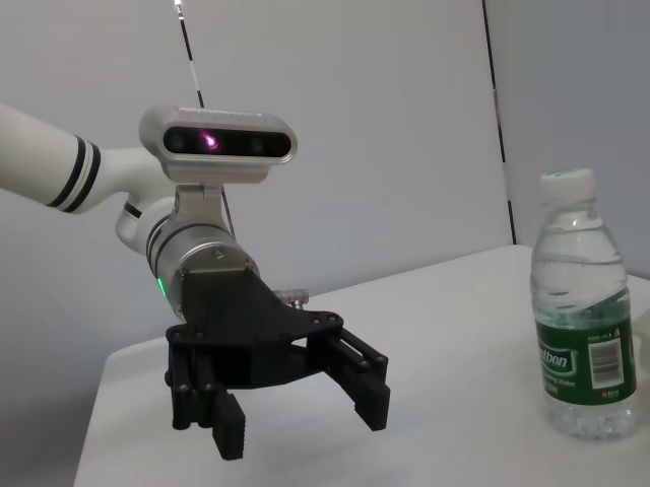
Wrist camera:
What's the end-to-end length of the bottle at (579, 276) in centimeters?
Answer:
about 18 cm
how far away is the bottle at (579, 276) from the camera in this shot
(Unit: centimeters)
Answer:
about 39 cm
